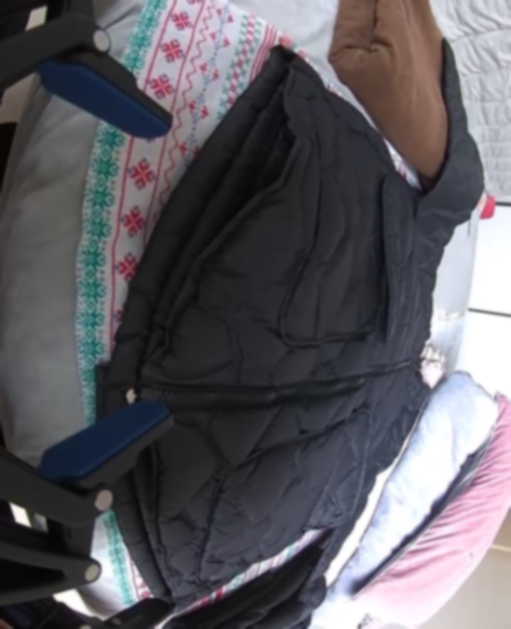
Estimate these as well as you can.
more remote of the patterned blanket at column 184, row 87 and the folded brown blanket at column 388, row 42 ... the folded brown blanket
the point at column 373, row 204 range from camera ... 12.7 inches
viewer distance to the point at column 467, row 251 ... 42.2 inches
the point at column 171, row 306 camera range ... 7.5 inches
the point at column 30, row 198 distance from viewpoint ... 5.6 inches
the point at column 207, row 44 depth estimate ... 6.3 inches
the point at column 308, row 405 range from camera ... 12.1 inches
